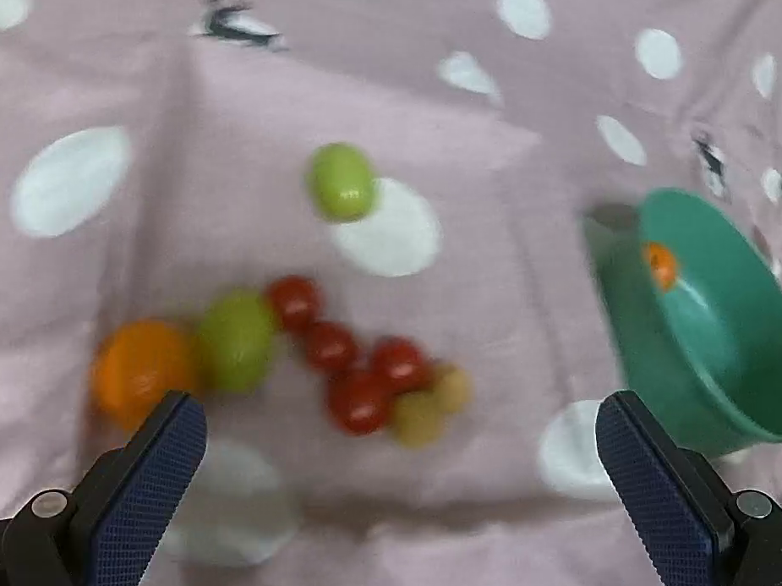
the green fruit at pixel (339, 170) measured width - 0.038 m.
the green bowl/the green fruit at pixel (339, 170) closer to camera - The green fruit.
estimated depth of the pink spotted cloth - 0.222 m.
